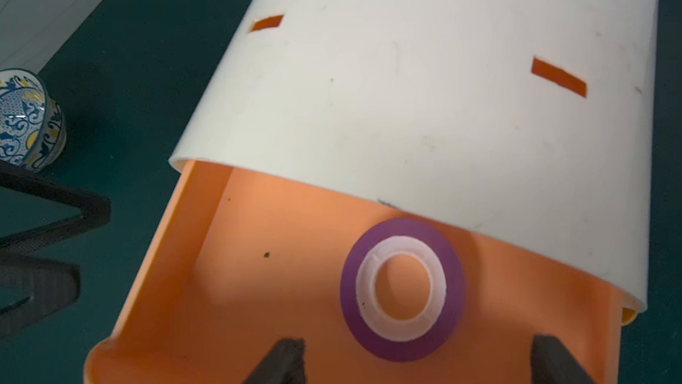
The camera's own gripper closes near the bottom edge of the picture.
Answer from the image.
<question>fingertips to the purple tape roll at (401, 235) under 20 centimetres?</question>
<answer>yep</answer>
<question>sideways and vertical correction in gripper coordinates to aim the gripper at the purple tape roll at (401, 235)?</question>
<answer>left by 0.5 centimetres; down by 2.5 centimetres</answer>
